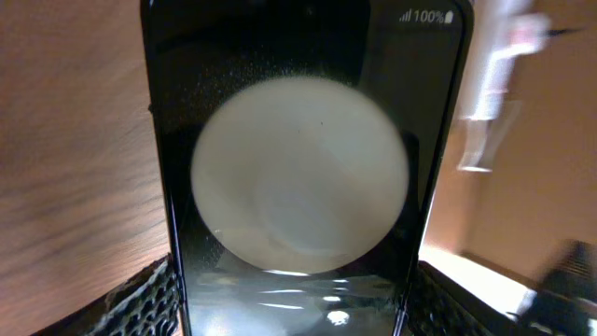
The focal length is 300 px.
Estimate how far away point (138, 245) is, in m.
0.12
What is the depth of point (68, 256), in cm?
10.6
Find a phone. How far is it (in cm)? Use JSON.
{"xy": [382, 47], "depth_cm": 6.6}
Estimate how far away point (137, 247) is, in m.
0.12
